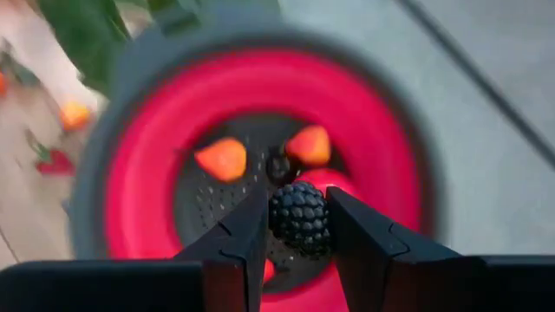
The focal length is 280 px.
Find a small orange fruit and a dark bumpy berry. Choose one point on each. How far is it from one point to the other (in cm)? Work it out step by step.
Small orange fruit: pixel (220, 159), depth ≈ 20.0 cm
Dark bumpy berry: pixel (299, 211), depth ≈ 9.3 cm
Gap in the image plane ≈ 4.9 cm
Depth gap = 20.0 - 9.3 = 10.7 cm
Total distance = √(gap in the image plane² + depth gap²) = √(4.9² + 10.7²) = 11.8 cm
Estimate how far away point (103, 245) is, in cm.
14.4
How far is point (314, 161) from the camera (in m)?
0.207
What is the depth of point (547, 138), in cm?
43.4
